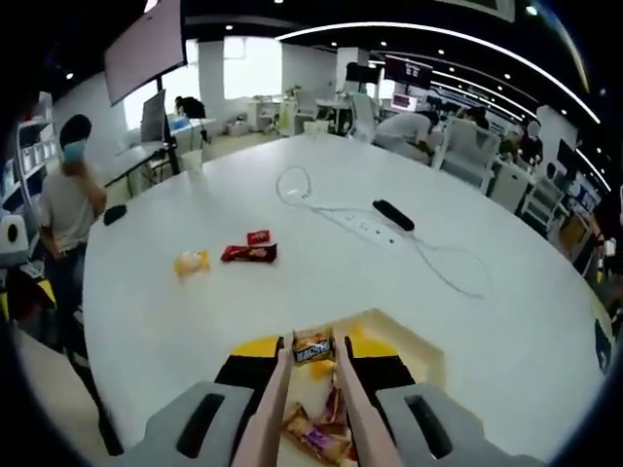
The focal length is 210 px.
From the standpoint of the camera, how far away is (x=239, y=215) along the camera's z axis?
0.429 metres

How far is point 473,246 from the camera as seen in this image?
15.12 inches

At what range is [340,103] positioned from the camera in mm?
3159

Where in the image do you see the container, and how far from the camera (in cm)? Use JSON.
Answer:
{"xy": [414, 350], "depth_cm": 20.8}

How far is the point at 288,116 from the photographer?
3375mm

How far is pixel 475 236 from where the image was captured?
0.412 m

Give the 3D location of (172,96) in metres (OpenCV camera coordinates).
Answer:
(-2.969, -3.024, 2.729)

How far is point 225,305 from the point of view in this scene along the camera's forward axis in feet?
0.880

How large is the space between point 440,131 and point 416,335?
2285 mm

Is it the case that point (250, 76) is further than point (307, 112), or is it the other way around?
point (250, 76)

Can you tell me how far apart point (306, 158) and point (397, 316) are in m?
0.621

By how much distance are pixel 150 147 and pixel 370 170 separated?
2.986ft

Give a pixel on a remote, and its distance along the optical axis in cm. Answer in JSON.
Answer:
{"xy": [393, 215], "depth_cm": 42.7}

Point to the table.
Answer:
(506, 321)

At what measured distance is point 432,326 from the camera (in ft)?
0.816

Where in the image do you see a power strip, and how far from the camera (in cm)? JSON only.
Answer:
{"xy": [373, 231], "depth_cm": 40.5}

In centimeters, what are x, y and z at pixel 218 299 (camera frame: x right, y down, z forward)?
(-14.3, 8.6, 27.5)

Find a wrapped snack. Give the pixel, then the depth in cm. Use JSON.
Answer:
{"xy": [313, 346], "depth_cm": 11.8}

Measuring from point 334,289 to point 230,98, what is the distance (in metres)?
5.168

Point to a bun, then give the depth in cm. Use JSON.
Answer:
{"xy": [192, 262], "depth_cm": 30.4}

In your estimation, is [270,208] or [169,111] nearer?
[270,208]

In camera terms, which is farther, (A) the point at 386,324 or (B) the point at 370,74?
(B) the point at 370,74

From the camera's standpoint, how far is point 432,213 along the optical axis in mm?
472
